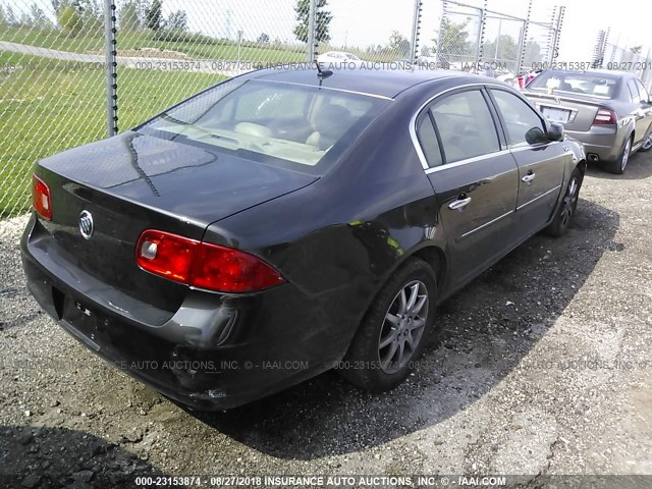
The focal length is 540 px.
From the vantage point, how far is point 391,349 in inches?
111

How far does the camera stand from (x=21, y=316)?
335 centimetres

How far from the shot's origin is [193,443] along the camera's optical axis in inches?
96.4

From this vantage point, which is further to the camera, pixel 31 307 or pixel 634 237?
pixel 634 237

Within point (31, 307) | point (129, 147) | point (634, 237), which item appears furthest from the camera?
point (634, 237)

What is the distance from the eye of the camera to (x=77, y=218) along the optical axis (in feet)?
7.80

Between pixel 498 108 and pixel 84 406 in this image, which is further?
pixel 498 108

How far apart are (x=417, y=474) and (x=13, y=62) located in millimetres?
5623

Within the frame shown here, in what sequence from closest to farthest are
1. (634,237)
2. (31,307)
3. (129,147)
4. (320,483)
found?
(320,483) → (129,147) → (31,307) → (634,237)

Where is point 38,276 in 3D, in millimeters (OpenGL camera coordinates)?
(-1375, -153, -2600)

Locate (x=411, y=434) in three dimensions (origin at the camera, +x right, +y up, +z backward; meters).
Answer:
(0.41, -0.91, -2.60)

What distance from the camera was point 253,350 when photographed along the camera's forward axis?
207 centimetres

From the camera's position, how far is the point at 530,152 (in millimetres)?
4074

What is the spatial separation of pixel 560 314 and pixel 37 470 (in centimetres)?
334

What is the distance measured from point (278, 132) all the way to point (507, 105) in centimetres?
199

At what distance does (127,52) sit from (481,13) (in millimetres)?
9751

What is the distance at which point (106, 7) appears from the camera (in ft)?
16.0

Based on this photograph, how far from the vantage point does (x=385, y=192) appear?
2580mm

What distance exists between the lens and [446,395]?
2.89m

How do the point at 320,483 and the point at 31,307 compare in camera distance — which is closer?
the point at 320,483

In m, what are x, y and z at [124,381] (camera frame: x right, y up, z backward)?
(-1.04, -0.71, -2.83)

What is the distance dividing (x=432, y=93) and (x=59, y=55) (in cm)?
424

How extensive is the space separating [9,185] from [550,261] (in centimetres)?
539
